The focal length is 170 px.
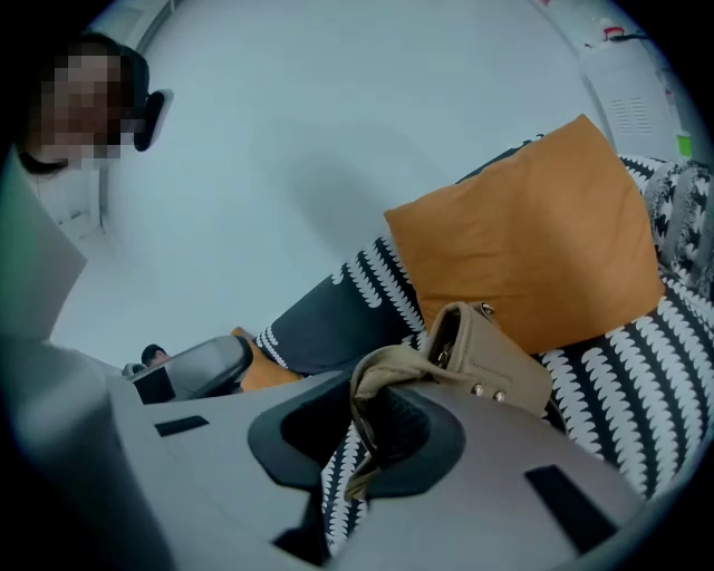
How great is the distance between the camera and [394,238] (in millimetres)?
384

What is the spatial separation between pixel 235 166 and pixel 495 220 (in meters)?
0.767

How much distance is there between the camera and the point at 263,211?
0.524 m

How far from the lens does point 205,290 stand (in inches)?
29.30

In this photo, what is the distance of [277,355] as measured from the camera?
766 millimetres

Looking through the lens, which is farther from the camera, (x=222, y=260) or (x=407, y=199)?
(x=222, y=260)

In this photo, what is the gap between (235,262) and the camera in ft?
2.087

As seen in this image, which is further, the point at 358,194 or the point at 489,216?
the point at 358,194

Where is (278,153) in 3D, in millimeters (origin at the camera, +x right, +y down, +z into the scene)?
(-257, -419, 423)

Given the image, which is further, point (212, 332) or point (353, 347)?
point (212, 332)

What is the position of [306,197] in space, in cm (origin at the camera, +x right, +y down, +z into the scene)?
(-17.0, -27.9, 48.8)

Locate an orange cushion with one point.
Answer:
(537, 234)

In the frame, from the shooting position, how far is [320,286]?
1.880 ft

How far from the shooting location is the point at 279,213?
523mm

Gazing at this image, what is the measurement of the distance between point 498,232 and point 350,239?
1.335ft

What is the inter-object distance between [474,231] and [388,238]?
0.237 meters

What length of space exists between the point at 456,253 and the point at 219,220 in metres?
0.826

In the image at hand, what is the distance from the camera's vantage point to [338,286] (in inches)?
21.19
